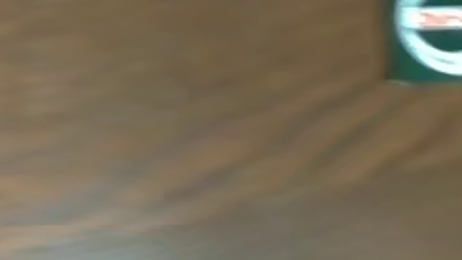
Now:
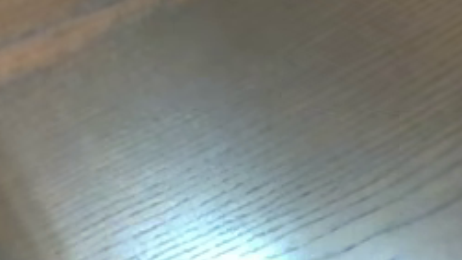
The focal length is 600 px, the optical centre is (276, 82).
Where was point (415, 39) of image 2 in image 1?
out of view
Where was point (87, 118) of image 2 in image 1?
out of view
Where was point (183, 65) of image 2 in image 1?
out of view
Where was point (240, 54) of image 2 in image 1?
out of view
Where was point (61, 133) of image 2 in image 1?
out of view
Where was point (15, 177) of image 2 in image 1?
out of view
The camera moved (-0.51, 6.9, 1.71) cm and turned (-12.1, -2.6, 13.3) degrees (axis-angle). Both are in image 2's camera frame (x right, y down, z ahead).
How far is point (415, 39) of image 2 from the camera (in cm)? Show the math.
Match in image 1: out of view, so can't triangulate
Depth by eye ≈ 31.7 cm
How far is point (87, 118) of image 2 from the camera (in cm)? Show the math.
Match in image 1: out of view, so can't triangulate
Depth by eye ≈ 31.8 cm
